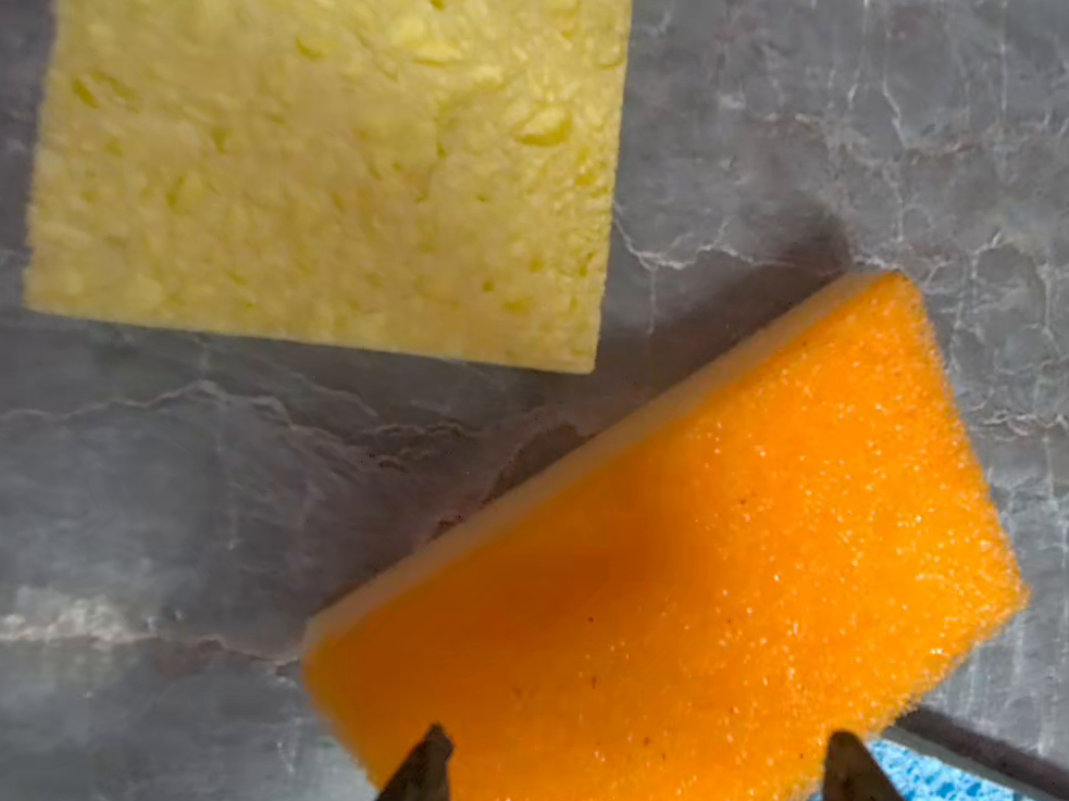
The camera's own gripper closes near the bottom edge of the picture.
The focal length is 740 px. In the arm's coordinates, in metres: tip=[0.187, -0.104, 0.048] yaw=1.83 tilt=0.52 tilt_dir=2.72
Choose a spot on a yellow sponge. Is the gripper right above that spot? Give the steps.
Yellow sponge: pixel (335, 38)
Where the gripper would land: (580, 695)
Offset right in the image ≈ -0.033 m
Offset up in the image ≈ 0.091 m
Image right, in the arm's axes = (cos(yaw), sin(yaw)) = (cos(1.83), sin(1.83)) = (-0.256, 0.967)
Image up, in the arm's axes = (-sin(yaw), cos(yaw)) = (-0.967, -0.256)
Move = offset right · image right + offset up · image up = -0.033 · (-0.256, 0.967) + 0.091 · (-0.967, -0.256) = (-0.080, -0.055) m
Goal = tip + move = (0.187, -0.104) + (-0.080, -0.055) = (0.107, -0.159) m
Distance to move = √((-0.080)² + (-0.055)²) = 0.097 m
Lined up (within 0.02 m)? 0.097 ≥ 0.02, so no
